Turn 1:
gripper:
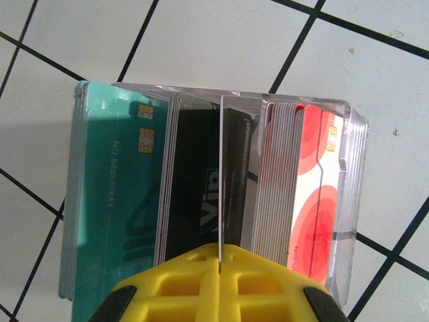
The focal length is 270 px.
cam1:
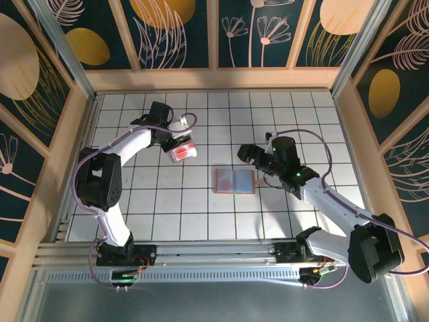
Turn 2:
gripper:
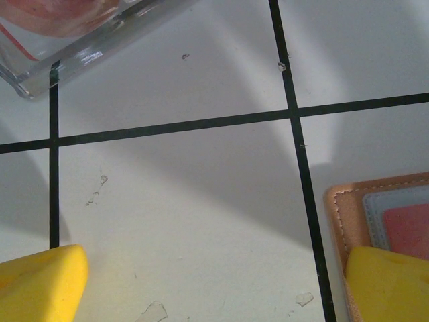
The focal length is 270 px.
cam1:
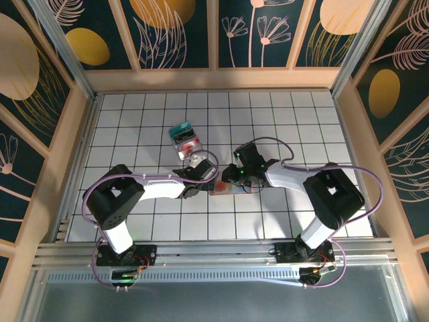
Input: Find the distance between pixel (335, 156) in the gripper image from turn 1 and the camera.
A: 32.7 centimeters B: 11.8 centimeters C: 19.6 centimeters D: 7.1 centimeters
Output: B
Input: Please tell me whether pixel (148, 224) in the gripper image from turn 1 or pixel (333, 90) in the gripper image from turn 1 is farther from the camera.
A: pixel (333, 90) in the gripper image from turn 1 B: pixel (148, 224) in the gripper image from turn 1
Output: A
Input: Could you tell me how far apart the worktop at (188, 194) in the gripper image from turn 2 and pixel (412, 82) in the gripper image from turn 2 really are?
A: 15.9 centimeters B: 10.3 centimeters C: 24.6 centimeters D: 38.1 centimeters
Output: B
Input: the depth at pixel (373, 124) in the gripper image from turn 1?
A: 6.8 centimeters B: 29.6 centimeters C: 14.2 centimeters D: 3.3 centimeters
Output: C
